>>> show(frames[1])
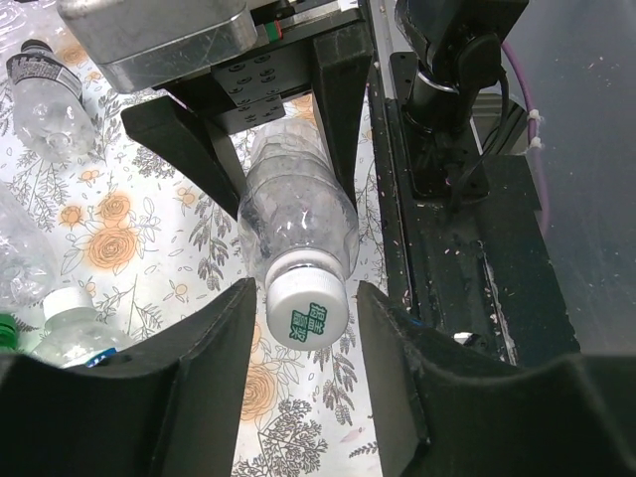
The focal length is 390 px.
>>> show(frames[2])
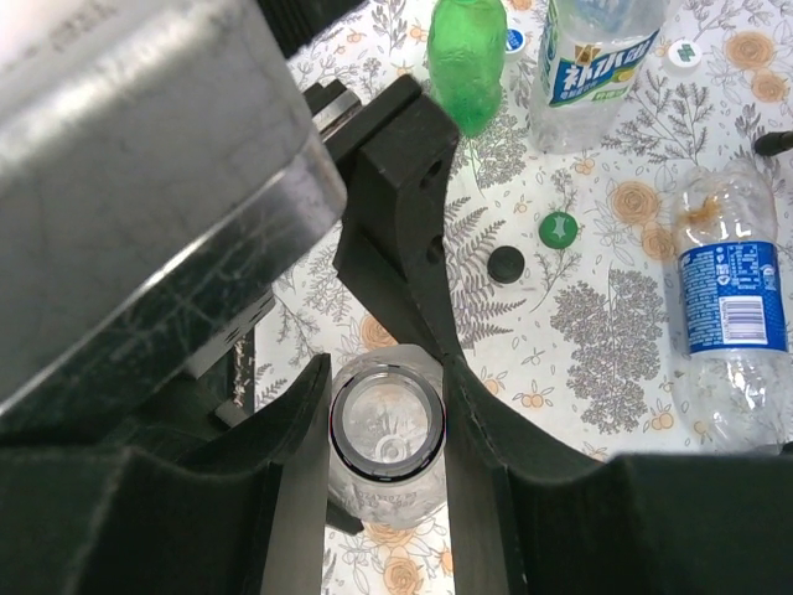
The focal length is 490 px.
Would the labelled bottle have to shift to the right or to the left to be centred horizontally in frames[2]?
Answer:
Left.
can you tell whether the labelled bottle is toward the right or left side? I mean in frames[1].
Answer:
Left.
